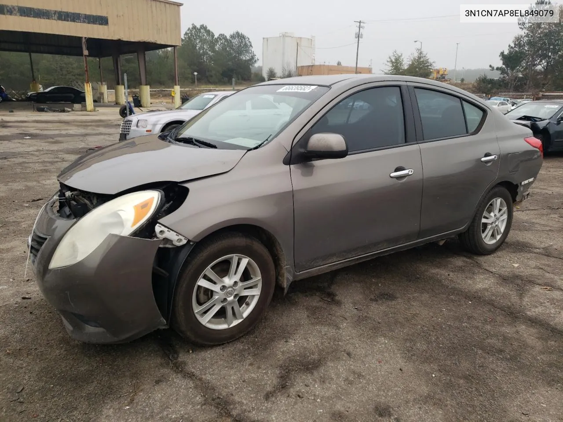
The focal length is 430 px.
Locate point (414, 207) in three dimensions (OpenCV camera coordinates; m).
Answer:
(1.10, -0.03, 3.52)

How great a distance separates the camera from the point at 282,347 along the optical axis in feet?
9.14

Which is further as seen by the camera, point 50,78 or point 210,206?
point 50,78

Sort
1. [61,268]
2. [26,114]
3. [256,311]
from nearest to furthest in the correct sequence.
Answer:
[61,268]
[256,311]
[26,114]

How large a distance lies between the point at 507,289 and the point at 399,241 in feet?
3.54

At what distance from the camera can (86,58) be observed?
25.3 meters

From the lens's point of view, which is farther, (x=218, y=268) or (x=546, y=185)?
(x=546, y=185)

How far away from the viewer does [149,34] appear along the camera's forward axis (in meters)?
27.5

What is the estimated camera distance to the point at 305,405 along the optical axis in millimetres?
2268

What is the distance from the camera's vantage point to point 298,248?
296cm

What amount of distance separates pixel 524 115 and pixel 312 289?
10.7 m

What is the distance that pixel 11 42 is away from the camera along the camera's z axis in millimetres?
33625

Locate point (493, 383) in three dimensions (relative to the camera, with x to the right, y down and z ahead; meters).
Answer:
(1.24, 1.00, 2.49)

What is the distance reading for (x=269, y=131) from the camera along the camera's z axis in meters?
3.05

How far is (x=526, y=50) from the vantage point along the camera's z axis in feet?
208

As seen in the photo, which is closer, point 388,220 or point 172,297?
point 172,297

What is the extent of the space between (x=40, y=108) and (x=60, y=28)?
16.0ft

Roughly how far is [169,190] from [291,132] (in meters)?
0.93

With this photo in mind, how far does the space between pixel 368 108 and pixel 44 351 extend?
112 inches

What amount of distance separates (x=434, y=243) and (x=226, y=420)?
10.8ft

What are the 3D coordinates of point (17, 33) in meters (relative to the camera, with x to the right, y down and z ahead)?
(-19.63, -13.24, 31.83)

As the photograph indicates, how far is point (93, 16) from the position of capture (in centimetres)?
2489

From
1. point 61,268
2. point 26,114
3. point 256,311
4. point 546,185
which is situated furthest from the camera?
point 26,114
